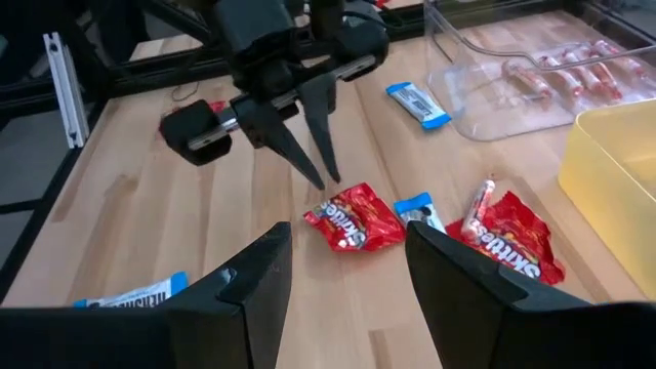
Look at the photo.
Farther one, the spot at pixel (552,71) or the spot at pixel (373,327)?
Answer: spot at pixel (552,71)
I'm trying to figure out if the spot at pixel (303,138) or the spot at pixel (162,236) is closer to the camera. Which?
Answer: spot at pixel (162,236)
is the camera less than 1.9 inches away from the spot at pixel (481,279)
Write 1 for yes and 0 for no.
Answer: 0
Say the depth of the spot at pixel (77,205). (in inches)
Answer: 14.5
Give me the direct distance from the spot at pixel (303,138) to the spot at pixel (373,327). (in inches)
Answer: 8.9
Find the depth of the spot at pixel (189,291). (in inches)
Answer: 2.5
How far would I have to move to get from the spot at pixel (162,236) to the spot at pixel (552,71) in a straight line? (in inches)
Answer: 19.0
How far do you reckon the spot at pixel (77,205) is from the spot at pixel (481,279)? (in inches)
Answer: 16.9
